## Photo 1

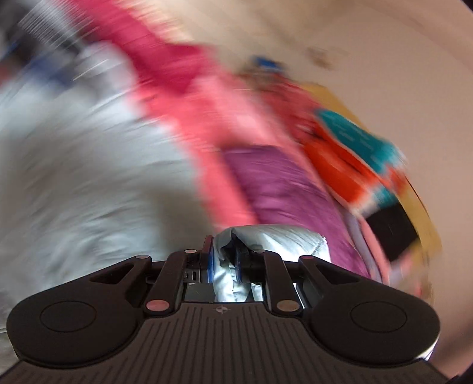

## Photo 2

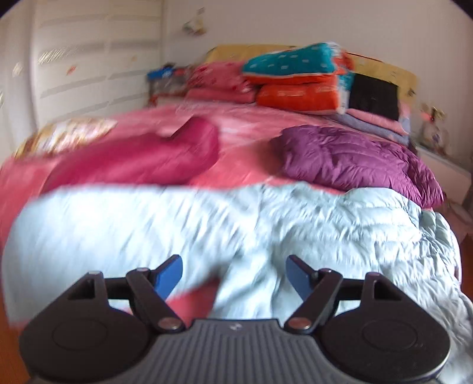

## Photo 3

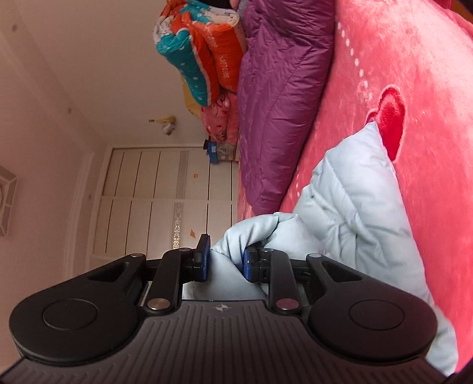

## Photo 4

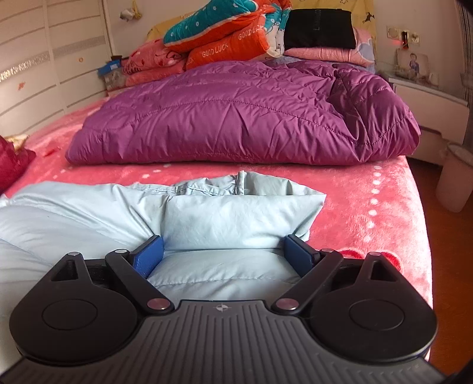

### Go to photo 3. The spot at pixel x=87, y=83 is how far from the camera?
The depth is 174.6 cm.

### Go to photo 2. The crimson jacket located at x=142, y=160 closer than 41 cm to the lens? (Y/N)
Y

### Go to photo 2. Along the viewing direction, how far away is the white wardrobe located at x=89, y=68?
Maybe 145.7 cm.

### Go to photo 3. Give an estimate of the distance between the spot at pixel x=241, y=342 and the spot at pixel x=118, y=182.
Around 315.3 cm, point to point.

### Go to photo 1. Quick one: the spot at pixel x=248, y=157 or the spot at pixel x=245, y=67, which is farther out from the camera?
Looks like the spot at pixel x=245, y=67.

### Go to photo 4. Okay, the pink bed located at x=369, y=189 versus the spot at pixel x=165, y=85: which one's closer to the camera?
the pink bed located at x=369, y=189

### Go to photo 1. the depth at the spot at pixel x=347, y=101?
172.0 cm.

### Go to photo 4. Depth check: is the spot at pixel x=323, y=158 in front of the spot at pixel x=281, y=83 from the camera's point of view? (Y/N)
Y

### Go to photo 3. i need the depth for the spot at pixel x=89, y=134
242.2 cm or so.

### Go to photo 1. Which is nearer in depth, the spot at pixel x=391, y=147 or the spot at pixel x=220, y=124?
The spot at pixel x=220, y=124, by the look of it.

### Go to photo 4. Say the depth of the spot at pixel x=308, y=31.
78.9 cm from the camera.

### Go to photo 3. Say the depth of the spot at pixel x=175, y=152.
297.3 cm.

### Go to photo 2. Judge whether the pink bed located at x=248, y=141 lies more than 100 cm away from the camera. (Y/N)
N

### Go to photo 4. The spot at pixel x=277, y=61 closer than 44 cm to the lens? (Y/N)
N

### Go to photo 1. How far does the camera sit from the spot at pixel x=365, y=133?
I'd say 101.3 cm.

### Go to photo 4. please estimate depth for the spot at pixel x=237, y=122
Approximately 20.9 cm.

